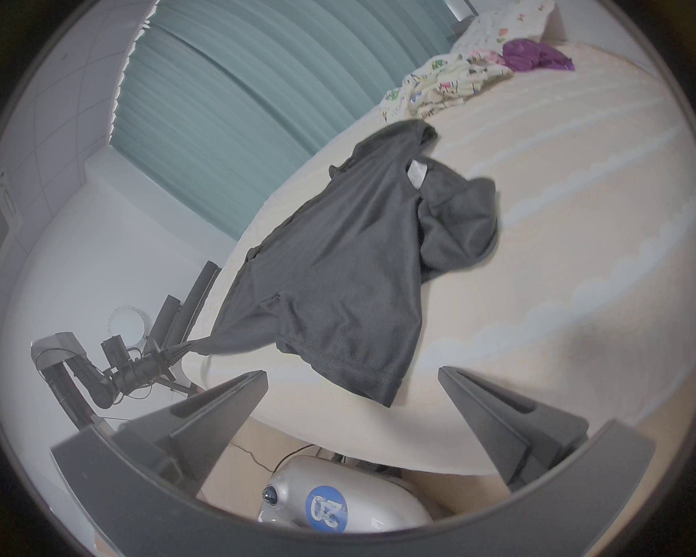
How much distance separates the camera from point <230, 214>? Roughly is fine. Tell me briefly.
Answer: That's 2098 millimeters.
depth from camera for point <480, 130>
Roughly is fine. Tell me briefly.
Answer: Point <480, 130> sits about 167 millimeters away.
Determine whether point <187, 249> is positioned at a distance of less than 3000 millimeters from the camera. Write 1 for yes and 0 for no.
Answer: 1
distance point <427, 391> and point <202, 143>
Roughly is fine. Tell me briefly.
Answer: roughly 2403 millimeters
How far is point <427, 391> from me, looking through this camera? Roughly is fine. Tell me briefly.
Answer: Maybe 87 millimeters.
